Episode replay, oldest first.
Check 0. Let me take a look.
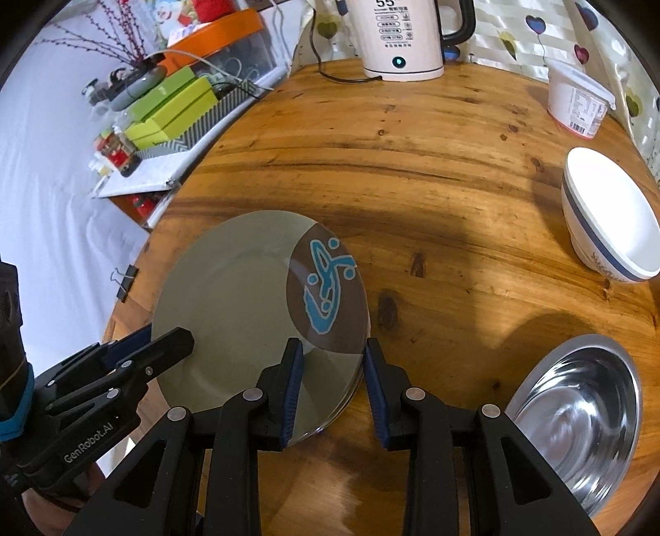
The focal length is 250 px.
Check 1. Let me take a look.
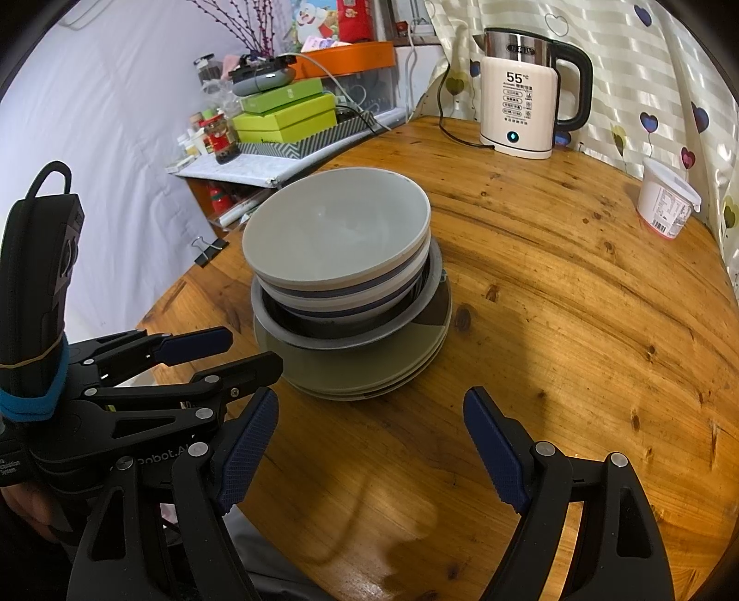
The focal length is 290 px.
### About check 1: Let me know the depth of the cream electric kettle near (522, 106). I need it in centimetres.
31.3

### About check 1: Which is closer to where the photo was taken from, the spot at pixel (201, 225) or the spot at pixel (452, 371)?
spot at pixel (452, 371)

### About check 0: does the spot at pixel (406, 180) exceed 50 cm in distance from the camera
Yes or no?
No

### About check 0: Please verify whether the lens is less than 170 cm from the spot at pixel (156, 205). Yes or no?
Yes

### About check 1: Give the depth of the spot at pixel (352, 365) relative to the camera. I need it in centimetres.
17.1

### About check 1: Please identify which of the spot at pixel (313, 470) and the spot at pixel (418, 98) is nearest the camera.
spot at pixel (313, 470)

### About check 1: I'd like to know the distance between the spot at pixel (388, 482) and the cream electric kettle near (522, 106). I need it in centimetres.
51.8

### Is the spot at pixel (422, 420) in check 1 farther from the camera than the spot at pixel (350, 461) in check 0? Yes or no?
Yes

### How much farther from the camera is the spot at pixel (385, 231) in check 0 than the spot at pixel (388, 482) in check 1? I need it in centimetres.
3.0

